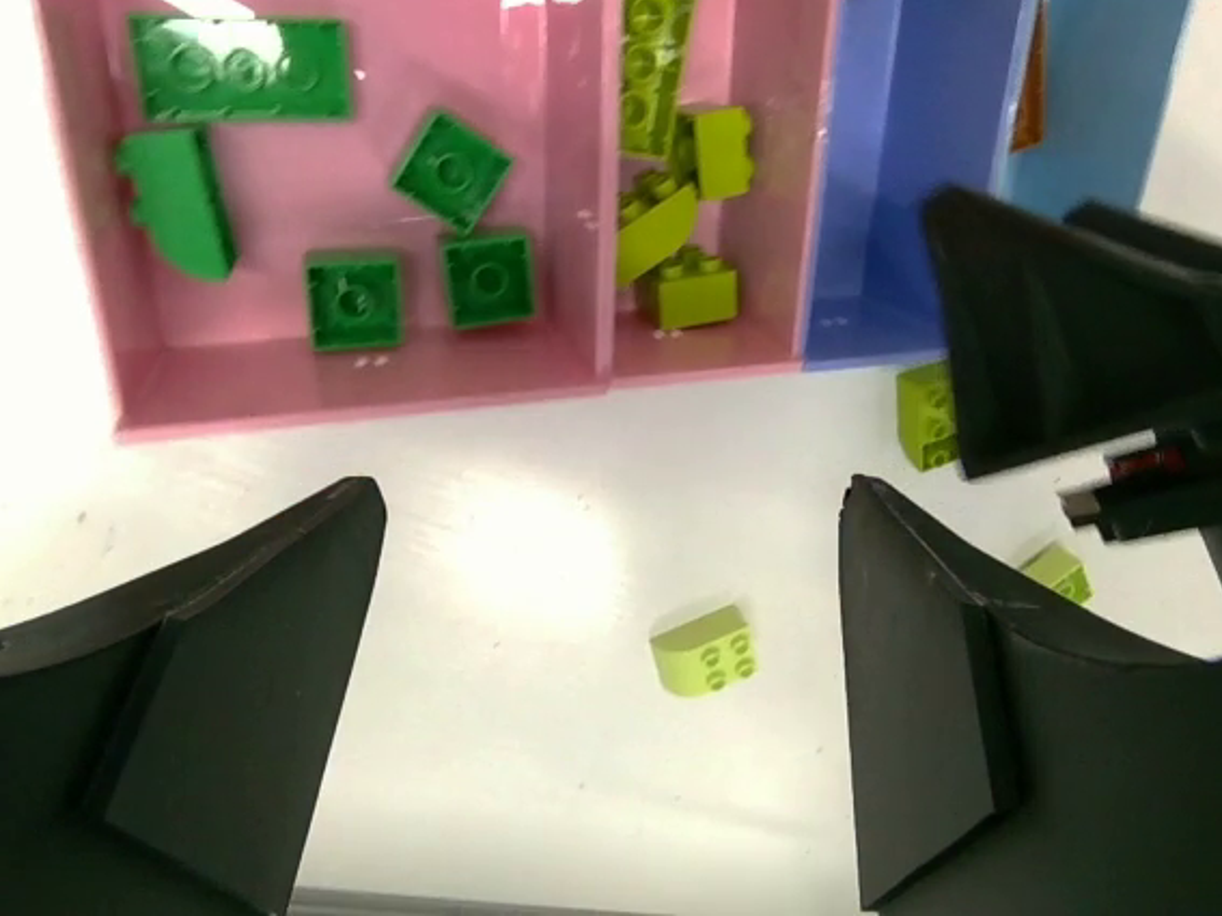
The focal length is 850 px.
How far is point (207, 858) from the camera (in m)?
0.091
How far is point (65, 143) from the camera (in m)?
0.213
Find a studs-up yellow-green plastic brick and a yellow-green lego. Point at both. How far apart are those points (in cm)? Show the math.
Studs-up yellow-green plastic brick: pixel (705, 656), depth ≈ 41.7 cm
Yellow-green lego: pixel (658, 214), depth ≈ 30.8 cm
Gap in the image plane ≈ 19.5 cm
Depth gap = 41.7 − 30.8 = 10.9 cm
Total distance = √(gap in the image plane² + depth gap²) = √(19.5² + 10.9²) = 22.3 cm
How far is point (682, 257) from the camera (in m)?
0.335
